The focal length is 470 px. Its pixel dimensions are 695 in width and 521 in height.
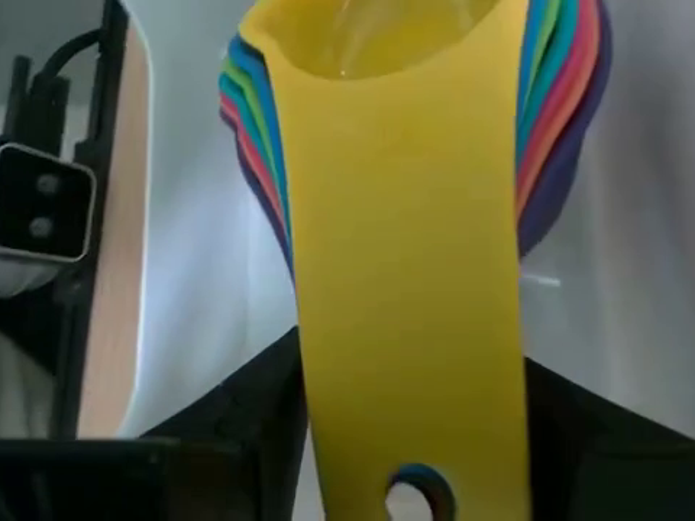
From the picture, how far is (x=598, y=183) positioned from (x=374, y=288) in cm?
11.6

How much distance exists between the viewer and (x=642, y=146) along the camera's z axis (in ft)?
0.489

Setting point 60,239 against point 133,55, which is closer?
point 60,239

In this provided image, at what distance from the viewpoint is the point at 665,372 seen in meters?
0.139

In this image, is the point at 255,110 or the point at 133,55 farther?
the point at 133,55

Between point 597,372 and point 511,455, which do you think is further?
point 597,372

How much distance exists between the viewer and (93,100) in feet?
0.727

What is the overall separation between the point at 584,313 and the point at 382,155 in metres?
0.110

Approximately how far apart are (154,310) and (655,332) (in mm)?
156

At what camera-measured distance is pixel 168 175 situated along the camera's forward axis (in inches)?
6.07

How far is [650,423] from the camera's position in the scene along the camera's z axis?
6.2 cm

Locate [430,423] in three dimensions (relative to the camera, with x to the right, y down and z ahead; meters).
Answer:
(0.012, 0.024, 0.070)

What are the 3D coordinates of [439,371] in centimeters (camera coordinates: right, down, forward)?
(1.3, 1.6, 6.9)

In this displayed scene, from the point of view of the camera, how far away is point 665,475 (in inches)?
1.80

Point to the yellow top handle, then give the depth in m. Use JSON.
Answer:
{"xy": [403, 261], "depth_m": 0.069}

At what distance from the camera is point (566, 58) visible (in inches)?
3.08

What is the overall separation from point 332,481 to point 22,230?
177 millimetres

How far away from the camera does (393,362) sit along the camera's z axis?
7.0 centimetres
